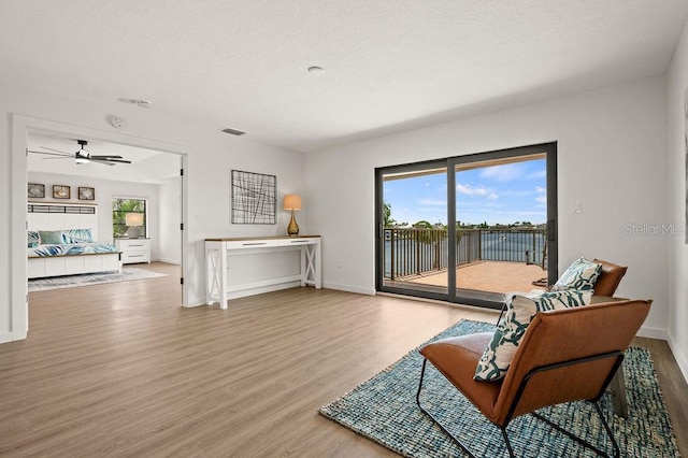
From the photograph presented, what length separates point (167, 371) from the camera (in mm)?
2523

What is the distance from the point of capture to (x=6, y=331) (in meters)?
3.23

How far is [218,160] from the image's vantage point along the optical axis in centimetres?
500

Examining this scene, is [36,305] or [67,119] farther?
[36,305]

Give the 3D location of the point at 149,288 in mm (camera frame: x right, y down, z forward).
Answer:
(-3470, 1067, 6031)

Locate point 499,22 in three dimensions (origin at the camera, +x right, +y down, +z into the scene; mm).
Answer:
(1060, -1412, 2301)

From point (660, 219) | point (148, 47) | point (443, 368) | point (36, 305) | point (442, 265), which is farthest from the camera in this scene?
point (442, 265)

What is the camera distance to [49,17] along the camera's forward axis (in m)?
2.25

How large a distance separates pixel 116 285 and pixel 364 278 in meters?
4.75

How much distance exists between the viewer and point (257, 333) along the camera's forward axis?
3406mm

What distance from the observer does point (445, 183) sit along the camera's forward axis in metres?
4.93

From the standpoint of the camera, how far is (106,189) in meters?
9.29

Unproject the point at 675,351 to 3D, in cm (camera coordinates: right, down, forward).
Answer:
(264, 97, 269)

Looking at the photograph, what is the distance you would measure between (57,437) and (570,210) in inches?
177

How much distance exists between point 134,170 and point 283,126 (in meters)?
6.77

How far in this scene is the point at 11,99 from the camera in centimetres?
325

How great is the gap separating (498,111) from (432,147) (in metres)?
0.91

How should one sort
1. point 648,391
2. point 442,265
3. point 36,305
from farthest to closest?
point 442,265 > point 36,305 > point 648,391

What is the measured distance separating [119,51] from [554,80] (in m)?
3.83

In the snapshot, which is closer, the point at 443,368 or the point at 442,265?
the point at 443,368

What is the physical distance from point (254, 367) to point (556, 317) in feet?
7.01

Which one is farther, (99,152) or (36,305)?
(99,152)

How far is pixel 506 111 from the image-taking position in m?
4.01
